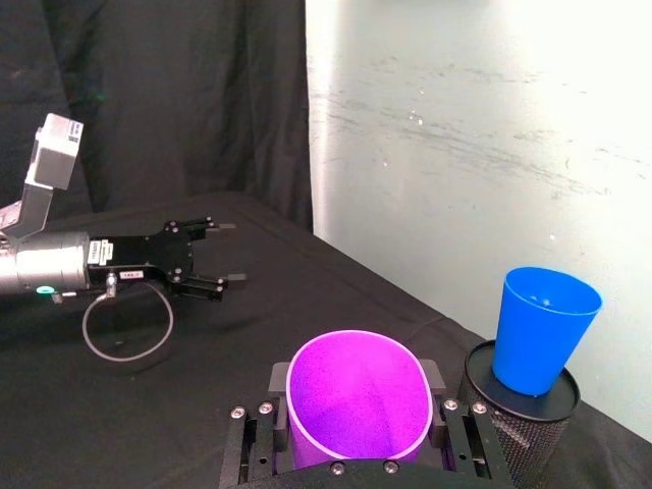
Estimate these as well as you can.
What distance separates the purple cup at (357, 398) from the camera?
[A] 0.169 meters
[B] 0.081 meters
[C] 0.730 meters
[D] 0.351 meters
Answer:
A
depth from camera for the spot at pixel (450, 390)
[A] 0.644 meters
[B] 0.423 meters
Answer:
B
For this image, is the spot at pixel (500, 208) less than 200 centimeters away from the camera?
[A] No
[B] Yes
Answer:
B
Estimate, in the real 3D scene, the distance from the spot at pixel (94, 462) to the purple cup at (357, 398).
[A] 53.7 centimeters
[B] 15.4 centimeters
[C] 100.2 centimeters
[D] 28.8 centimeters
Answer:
D
